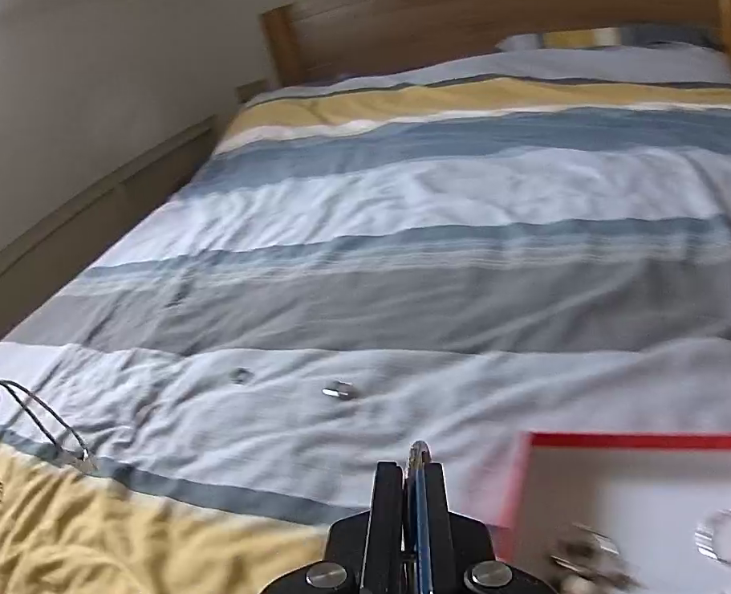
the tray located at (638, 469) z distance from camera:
0.291 m
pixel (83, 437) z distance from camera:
0.493 m
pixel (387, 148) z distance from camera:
1.124 m
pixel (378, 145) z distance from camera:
1.153 m
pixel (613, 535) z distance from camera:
0.262 m
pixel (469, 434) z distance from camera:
0.371 m
